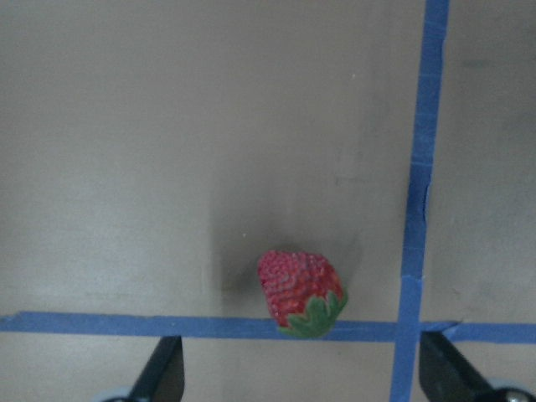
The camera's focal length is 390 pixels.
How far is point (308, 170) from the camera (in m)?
0.167
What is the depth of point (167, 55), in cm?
15.7
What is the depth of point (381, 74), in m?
0.162
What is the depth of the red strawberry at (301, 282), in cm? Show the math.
Real size ≈ 3.3 cm
Endpoints: (293, 253), (317, 336)
Size in pixels = √((317 - 293)² + (336 - 253)²) = 86 px
Distance = focal length · real size / size in pixels = 390 · 3.3 / 86 = 15.0 cm
